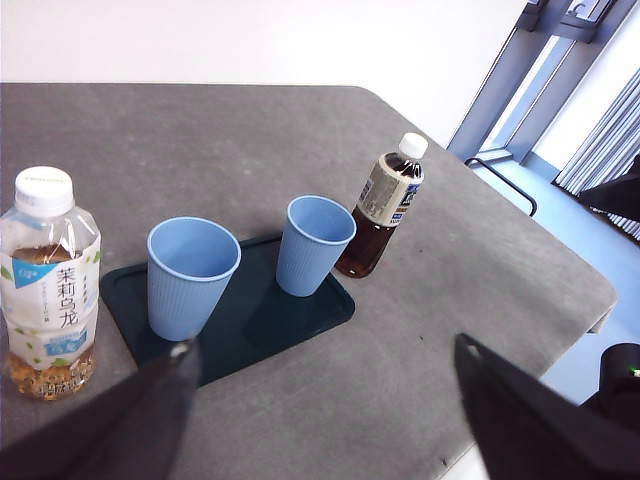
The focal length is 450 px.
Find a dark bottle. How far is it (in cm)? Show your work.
Location: (385, 205)
Edges: (360, 194), (405, 216)
Span in the image = √((405 - 360)² + (216 - 194)²) = 50 px
True span ≈ 6.3 cm
Depth = focal length × true span / span in the image = 450 × 6.3 / 50 = 56.7 cm
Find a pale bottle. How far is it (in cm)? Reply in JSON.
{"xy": [49, 285], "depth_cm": 30.3}
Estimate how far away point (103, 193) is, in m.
0.592
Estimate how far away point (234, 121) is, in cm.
85.0
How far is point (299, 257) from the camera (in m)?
0.520
